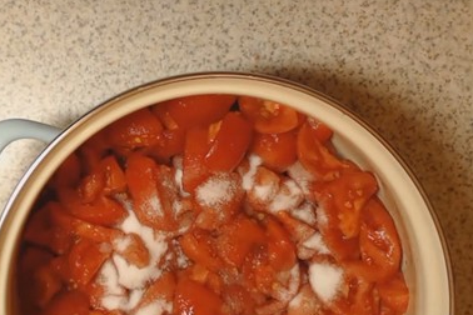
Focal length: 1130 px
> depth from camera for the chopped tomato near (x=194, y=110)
The z-distance from the camera to the chopped tomato near (x=194, y=110) is 60.3 centimetres.
